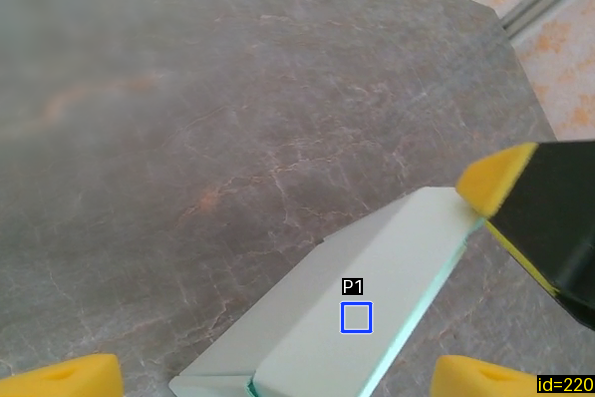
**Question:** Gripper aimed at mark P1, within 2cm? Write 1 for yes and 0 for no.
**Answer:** 0

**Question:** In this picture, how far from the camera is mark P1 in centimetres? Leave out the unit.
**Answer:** 14.9

